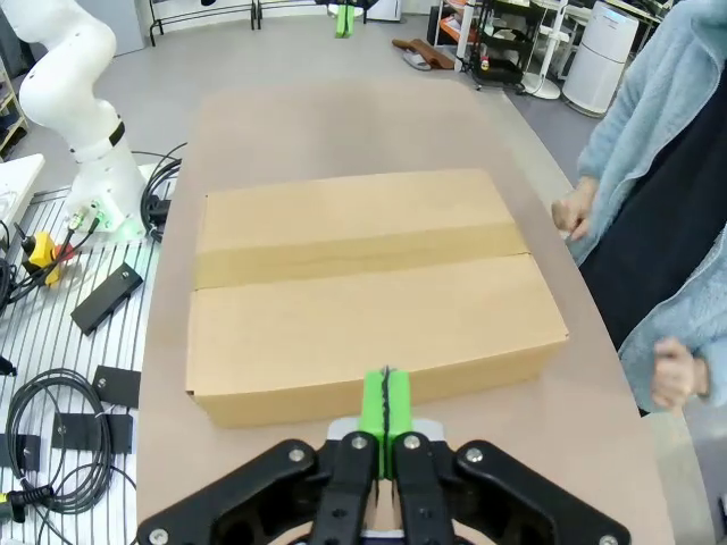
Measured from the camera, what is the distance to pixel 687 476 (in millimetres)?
1113

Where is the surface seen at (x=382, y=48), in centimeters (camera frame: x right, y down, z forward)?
(14.7, -189.8, 289.4)

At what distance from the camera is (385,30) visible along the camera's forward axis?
3.147 meters

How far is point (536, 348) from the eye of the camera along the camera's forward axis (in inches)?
13.94

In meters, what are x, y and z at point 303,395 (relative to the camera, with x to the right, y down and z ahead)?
(-0.052, 0.096, 0.336)

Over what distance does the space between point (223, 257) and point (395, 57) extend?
2974mm

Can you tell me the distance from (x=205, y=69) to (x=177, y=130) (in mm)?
842

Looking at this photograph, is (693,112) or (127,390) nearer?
(693,112)

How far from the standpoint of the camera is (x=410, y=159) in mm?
657

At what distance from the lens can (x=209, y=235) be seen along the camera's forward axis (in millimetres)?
407

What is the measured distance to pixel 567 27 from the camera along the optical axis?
2.433 metres

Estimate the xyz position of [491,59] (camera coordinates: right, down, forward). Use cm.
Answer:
(95.0, -167.0, 260.6)

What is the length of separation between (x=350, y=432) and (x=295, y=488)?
24 mm

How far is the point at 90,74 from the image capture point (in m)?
0.484

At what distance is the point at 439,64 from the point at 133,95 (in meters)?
2.276

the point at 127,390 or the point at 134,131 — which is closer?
the point at 127,390

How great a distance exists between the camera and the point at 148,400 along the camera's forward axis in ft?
1.320

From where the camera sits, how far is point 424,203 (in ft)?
1.472

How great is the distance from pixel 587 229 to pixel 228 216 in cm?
55.0

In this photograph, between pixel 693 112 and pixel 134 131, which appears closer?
pixel 693 112

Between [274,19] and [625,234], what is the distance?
3.871 m

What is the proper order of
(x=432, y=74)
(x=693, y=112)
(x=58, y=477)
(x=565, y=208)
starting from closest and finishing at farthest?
(x=693, y=112), (x=58, y=477), (x=565, y=208), (x=432, y=74)

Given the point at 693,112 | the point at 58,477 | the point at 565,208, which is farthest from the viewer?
the point at 565,208
